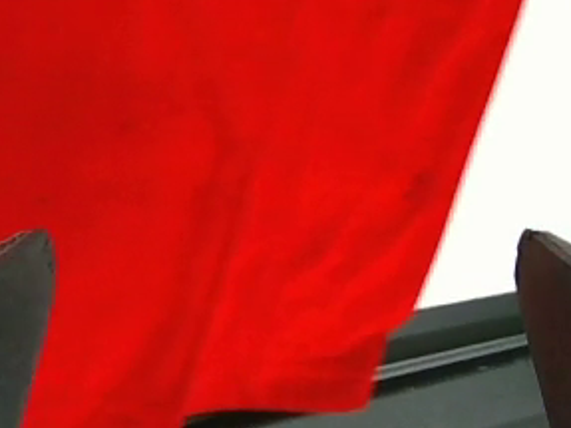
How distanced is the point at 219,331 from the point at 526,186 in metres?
0.163

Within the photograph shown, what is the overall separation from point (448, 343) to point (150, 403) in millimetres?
152

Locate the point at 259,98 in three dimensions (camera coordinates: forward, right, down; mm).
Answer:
(268, -9, -40)

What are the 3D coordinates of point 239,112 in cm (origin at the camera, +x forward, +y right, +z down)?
(26.6, -1.6, -3.5)

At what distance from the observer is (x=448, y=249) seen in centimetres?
34.8

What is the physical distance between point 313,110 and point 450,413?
0.183 m

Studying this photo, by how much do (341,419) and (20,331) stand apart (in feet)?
0.765

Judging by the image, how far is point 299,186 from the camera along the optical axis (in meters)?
0.290

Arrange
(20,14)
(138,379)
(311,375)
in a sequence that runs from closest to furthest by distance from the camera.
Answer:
(20,14) < (138,379) < (311,375)

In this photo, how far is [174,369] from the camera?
0.287 meters

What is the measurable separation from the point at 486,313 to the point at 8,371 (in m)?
0.290

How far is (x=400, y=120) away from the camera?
0.306m

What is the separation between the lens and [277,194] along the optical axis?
0.285 metres

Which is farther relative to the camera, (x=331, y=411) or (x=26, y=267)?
(x=331, y=411)

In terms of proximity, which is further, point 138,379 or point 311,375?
point 311,375

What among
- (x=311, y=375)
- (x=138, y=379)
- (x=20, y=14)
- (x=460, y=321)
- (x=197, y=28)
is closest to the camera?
(x=20, y=14)

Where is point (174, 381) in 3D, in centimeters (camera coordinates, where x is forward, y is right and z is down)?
(28.9, -4.0, 6.0)

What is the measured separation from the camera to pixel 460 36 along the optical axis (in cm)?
30.8

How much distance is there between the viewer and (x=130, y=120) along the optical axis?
0.246m

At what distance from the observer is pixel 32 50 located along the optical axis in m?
0.222

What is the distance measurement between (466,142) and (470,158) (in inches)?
0.41

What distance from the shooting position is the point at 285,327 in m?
0.311
